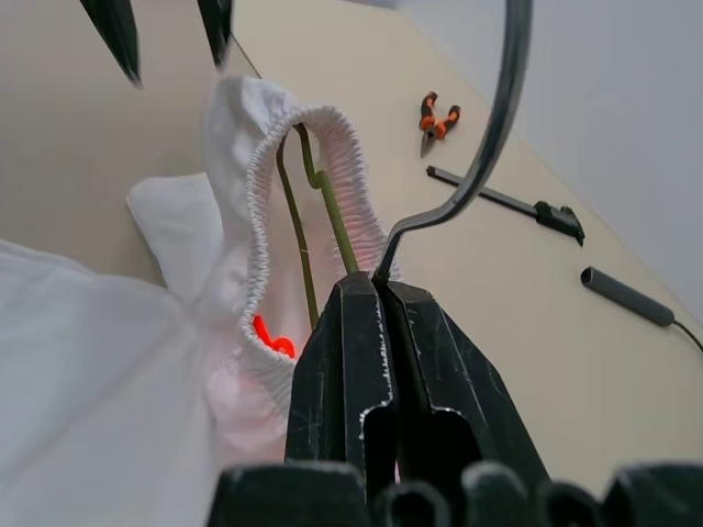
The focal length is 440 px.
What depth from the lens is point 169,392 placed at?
0.823ft

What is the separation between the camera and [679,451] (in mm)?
389

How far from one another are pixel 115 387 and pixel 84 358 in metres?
0.026

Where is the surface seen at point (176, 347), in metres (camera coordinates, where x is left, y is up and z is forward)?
(0.106, -0.055, 0.269)

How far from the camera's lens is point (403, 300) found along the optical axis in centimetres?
7.5

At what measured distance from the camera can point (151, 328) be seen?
10.72 inches

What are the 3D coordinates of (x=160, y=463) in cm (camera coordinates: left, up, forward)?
(9.8, -10.8, 22.7)

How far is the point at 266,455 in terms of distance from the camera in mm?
216

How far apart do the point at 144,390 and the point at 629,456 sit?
15.16 inches

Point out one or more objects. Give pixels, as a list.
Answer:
- hook [503,109]

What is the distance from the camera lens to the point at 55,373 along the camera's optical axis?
238mm

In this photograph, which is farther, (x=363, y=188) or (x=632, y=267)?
(x=632, y=267)

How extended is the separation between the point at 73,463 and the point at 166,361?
68mm

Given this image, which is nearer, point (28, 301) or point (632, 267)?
point (28, 301)

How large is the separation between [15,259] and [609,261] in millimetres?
609

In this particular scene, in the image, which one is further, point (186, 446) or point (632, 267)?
point (632, 267)

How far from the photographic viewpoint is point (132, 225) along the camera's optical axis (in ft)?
1.034

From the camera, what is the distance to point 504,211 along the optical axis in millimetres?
524
